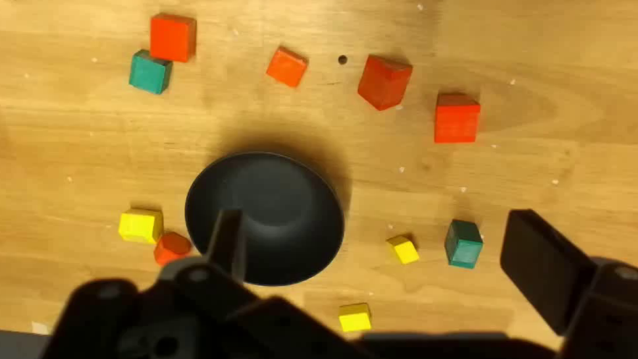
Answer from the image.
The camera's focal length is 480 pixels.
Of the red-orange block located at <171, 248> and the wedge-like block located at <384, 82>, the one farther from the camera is the red-orange block.
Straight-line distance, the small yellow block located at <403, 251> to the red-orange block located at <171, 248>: 0.277 m.
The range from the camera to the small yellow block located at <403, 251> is 0.566 m.
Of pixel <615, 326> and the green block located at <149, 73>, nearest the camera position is pixel <615, 326>.
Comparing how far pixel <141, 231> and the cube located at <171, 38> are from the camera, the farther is pixel <141, 231>.
